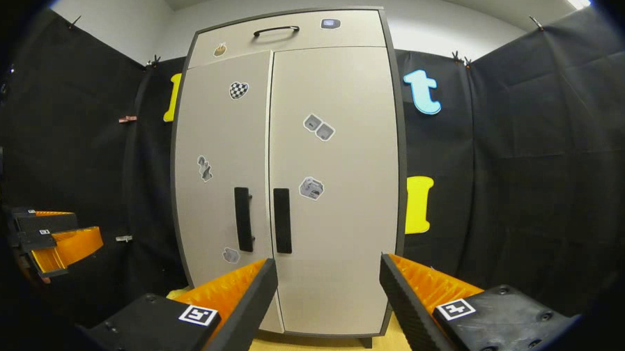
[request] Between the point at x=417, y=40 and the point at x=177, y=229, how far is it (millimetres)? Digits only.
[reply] 1722
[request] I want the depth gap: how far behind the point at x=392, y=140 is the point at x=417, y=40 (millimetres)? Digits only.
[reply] 740
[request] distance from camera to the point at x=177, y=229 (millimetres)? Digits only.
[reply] 452
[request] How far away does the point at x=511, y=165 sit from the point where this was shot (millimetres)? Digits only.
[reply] 739
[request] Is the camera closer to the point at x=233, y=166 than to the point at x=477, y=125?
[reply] Yes.
